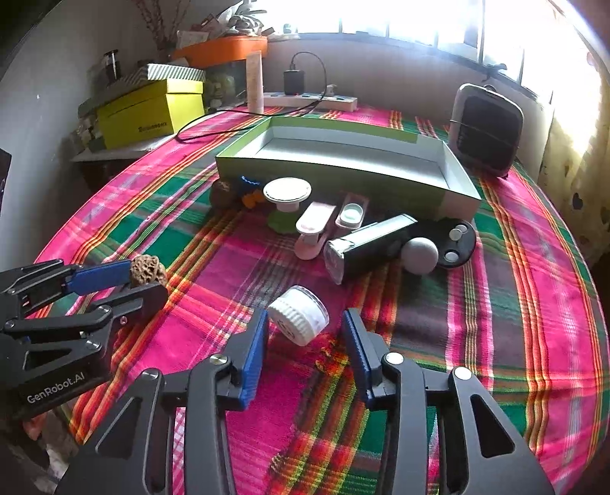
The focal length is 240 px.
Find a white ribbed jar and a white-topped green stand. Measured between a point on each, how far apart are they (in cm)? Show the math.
White ribbed jar: pixel (299, 320), depth ≈ 10.4 cm
White-topped green stand: pixel (286, 201), depth ≈ 15.2 cm
Gap across the image ≈ 6.5 cm
Depth gap = 15.2 − 10.4 = 4.8 cm
Straight-line distance = √(gap across the image² + depth gap²) = √(6.5² + 4.8²) = 8.1 cm
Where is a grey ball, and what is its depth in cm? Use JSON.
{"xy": [419, 255], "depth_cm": 13.6}
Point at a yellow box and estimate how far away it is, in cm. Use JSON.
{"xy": [152, 114], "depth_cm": 36.1}
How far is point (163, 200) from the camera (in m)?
0.22
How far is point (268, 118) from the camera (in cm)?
28.2
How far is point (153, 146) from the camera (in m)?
0.36
